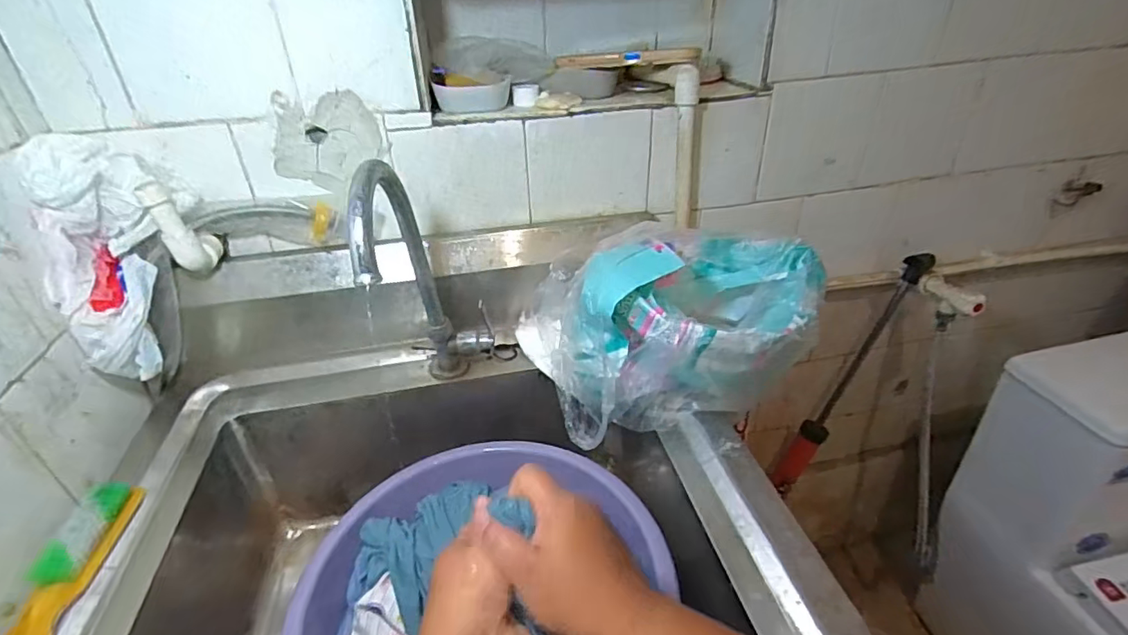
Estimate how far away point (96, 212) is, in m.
0.470
